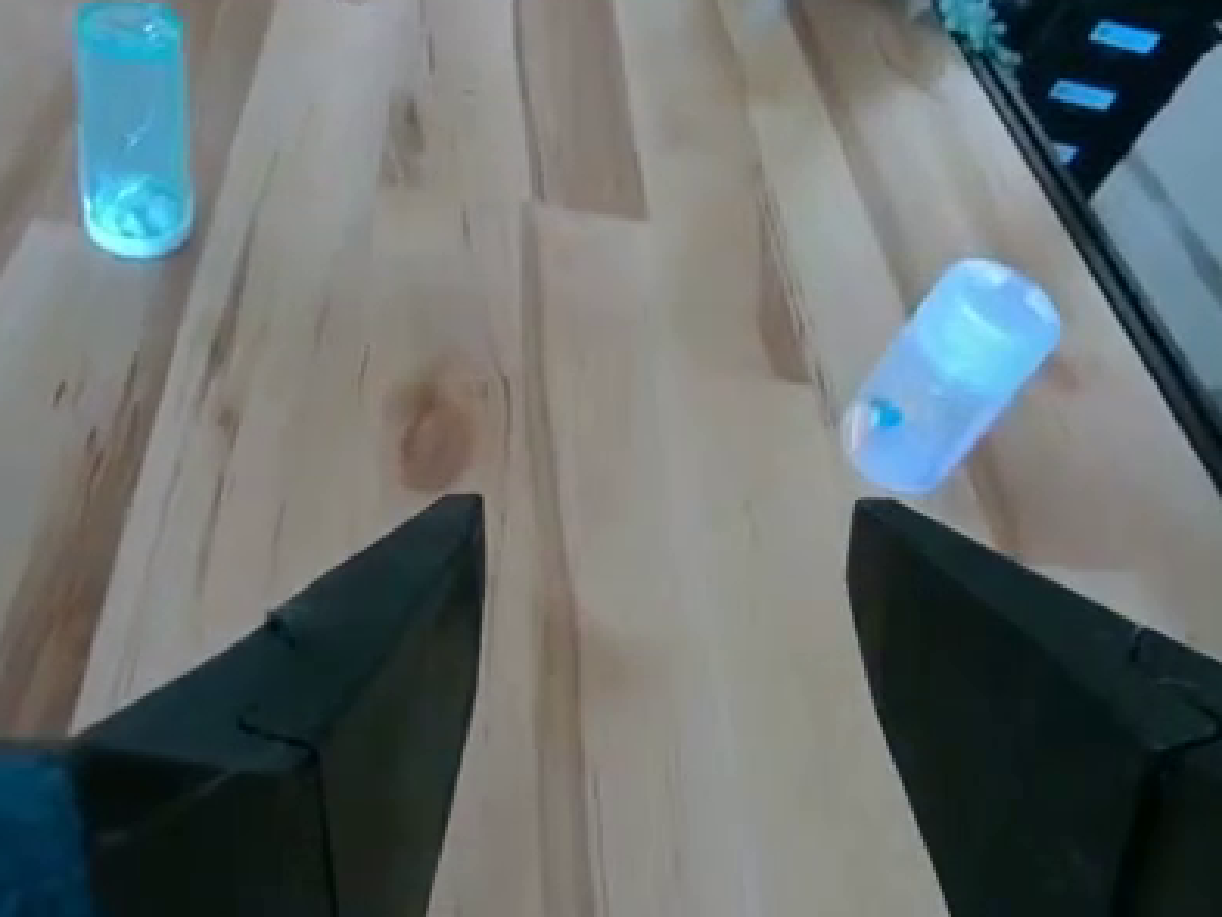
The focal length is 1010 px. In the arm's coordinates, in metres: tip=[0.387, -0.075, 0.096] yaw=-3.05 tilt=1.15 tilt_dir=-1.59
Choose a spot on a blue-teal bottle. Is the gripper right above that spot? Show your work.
Blue-teal bottle: pixel (135, 181)
Going straight down, the gripper lands at: (500, 880)
Error right in the picture ≈ -0.107 m
Error up in the picture ≈ 0.144 m
Picture right, in the arm's axes = (cos(yaw), sin(yaw)) = (cos(-3.05), sin(-3.05)) = (-0.996, -0.091)
Picture up, in the arm's axes = (-sin(yaw), cos(yaw)) = (0.091, -0.996)
Move = error right × picture right + error up × picture up = -0.107 × (-0.996, -0.091) + 0.144 × (0.091, -0.996) = (0.120, -0.134) m
Target = tip + move = (0.387, -0.075) + (0.120, -0.134) = (0.507, -0.209) m
Length of the move = √(0.120² + (-0.134)²) = 0.180 m
Lined up (within 0.02 m)? 0.180 ≥ 0.02, so no
